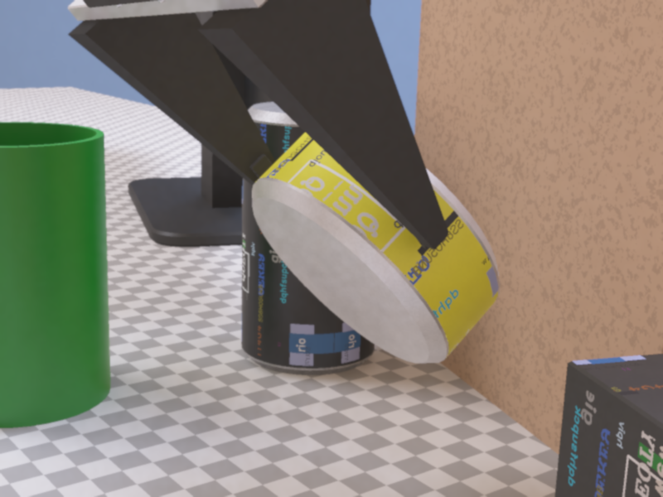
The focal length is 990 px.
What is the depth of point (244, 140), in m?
0.350
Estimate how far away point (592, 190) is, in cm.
36.1
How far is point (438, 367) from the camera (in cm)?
48.1
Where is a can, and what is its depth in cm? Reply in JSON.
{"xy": [375, 256], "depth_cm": 28.8}
